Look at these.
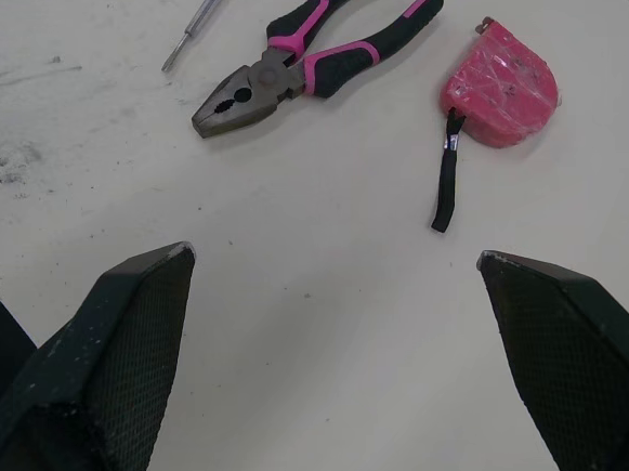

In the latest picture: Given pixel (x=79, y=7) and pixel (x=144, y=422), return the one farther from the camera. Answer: pixel (x=79, y=7)
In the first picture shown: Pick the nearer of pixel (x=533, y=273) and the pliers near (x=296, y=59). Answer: pixel (x=533, y=273)
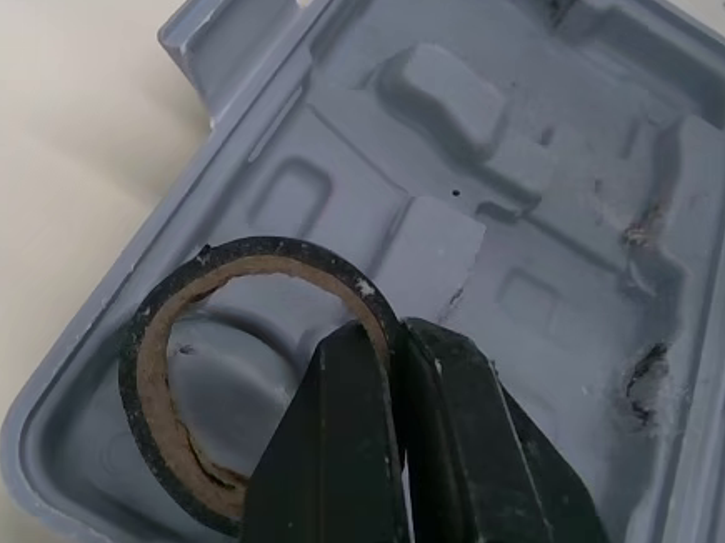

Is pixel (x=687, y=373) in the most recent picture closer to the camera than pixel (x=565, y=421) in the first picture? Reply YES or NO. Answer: NO
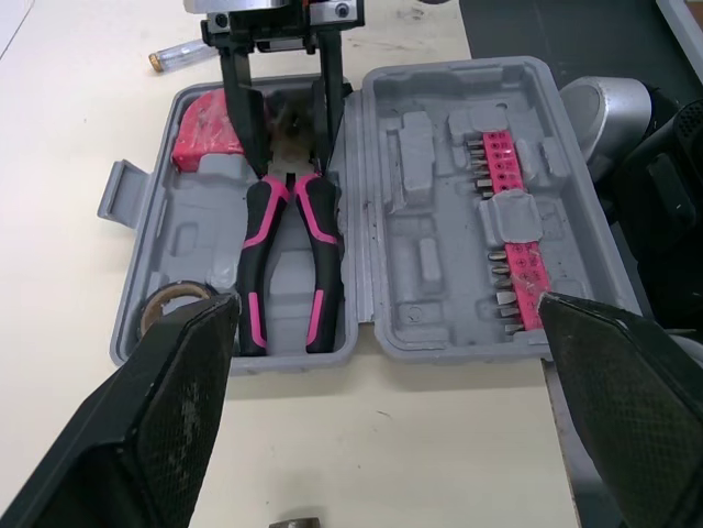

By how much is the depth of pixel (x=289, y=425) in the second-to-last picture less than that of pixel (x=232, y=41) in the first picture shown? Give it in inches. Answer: 5.8 inches
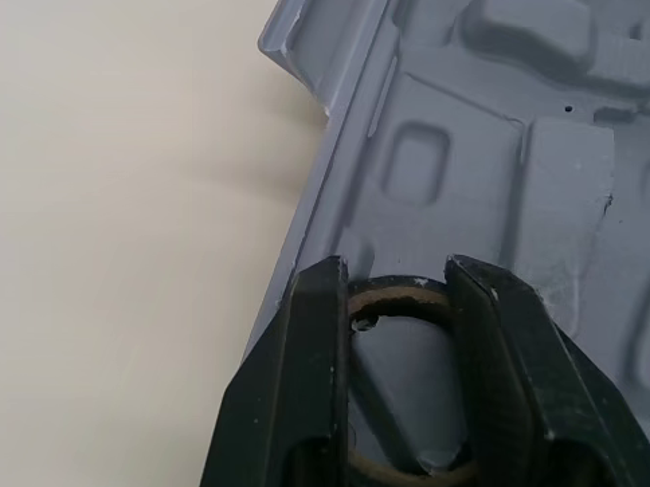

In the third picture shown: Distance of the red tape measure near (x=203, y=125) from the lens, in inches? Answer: approx. 10.7 inches
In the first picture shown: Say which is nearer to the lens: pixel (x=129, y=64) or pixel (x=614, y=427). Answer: pixel (x=614, y=427)
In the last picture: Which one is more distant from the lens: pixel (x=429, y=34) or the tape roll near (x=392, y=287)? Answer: pixel (x=429, y=34)
